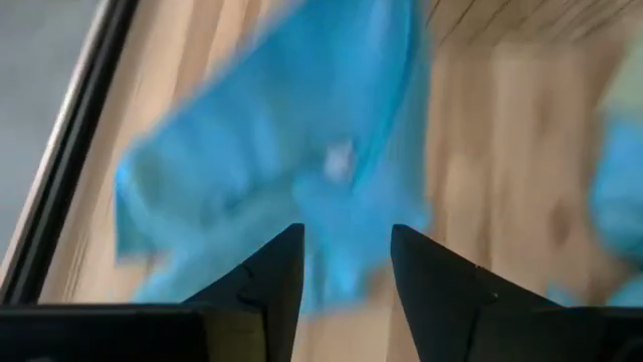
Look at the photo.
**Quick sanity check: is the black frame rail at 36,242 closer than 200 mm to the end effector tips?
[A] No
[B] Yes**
A

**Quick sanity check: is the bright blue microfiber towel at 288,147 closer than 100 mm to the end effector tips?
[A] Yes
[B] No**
B

